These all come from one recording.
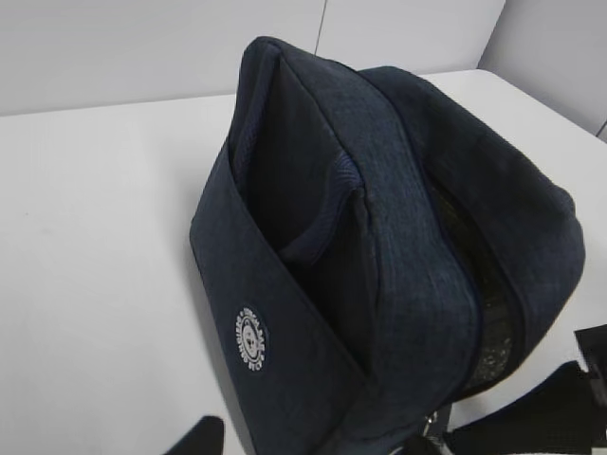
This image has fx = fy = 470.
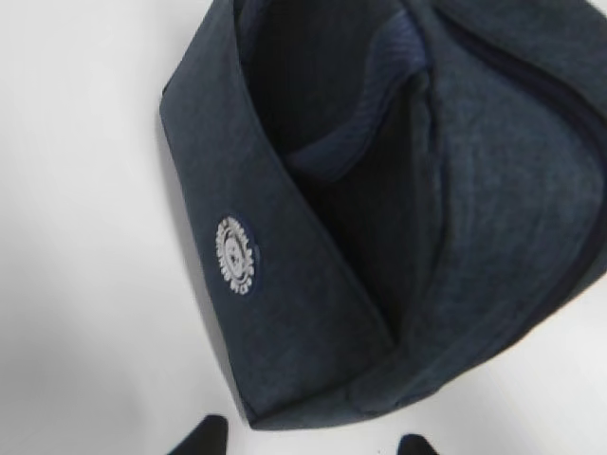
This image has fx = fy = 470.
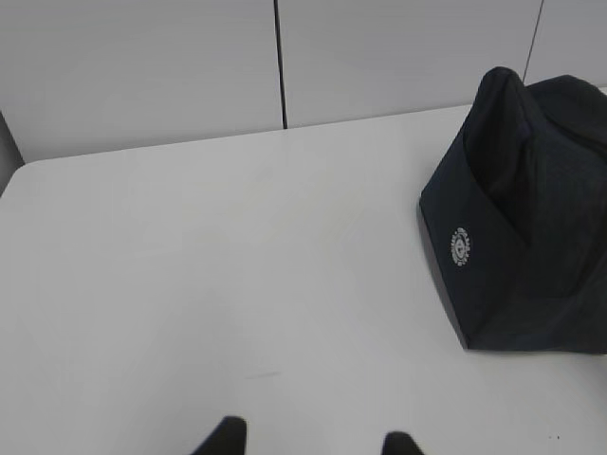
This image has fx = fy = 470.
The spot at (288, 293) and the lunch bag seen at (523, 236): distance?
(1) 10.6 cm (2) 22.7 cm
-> 2
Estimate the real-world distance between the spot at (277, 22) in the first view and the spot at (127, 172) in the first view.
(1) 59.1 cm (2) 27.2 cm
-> 2
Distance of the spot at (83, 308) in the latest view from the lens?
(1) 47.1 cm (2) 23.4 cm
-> 1
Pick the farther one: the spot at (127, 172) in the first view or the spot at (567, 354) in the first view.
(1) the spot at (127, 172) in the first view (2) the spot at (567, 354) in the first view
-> 1
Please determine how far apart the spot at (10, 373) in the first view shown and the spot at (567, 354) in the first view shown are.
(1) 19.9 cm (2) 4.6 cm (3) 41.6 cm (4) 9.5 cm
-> 3
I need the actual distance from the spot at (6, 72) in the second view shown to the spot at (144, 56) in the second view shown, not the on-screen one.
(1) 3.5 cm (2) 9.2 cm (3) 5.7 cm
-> 2
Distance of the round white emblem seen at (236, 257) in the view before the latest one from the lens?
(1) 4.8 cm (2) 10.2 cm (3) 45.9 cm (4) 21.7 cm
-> 4
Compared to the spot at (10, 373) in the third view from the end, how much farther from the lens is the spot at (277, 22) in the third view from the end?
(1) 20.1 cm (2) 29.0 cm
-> 2
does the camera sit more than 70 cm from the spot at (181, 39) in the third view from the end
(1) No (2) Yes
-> 1
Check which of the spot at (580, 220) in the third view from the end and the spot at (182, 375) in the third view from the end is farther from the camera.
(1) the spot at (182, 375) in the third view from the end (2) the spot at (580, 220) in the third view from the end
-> 2
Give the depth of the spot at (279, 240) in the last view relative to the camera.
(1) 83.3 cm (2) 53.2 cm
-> 2
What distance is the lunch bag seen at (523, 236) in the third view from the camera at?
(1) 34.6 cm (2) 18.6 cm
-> 1
